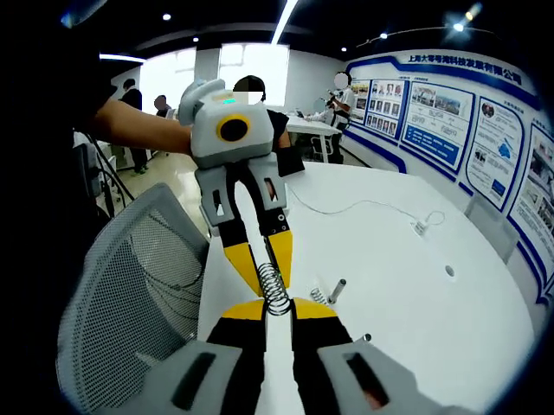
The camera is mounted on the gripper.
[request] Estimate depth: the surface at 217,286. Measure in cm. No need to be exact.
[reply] 28cm.
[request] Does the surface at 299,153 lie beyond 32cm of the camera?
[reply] Yes.
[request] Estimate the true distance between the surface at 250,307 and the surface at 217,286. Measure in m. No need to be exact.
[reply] 0.23m.
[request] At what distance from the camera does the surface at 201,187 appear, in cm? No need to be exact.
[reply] 16cm.
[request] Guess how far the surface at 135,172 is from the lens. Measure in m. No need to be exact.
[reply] 2.47m.
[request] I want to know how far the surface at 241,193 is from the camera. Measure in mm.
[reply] 548mm.
